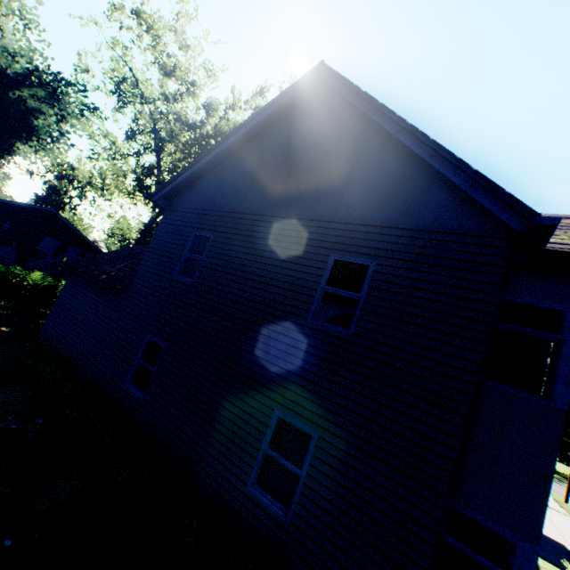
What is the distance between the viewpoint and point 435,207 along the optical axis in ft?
18.4

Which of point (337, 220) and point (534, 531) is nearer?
point (534, 531)

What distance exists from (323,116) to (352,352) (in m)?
6.54

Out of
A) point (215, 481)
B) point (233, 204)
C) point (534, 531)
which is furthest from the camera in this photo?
point (233, 204)

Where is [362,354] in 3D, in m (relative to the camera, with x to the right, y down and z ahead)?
(1.45, 1.30, 5.38)

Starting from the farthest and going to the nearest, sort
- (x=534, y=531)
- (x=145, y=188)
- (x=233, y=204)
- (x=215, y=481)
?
(x=145, y=188) → (x=233, y=204) → (x=215, y=481) → (x=534, y=531)

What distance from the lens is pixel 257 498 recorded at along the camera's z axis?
546cm

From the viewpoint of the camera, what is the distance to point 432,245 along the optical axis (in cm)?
539

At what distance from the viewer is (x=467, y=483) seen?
448 cm

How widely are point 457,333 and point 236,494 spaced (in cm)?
520

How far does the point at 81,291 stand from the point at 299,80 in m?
11.2

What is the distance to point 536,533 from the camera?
3.96m

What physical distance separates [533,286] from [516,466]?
9.41ft

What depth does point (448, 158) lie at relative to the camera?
5.15m

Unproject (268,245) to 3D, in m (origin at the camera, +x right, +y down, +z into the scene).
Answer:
(-0.43, -1.03, 7.44)

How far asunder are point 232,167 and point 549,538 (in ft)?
64.1

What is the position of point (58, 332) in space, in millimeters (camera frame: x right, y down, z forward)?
(-9159, 1925, 11516)

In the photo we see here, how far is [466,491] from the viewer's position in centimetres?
445

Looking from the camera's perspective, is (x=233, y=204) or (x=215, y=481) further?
(x=233, y=204)

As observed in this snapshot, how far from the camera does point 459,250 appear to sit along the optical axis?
5129mm

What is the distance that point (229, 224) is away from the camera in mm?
8477

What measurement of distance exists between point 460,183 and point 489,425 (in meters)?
4.06

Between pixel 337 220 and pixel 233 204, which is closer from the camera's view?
pixel 337 220
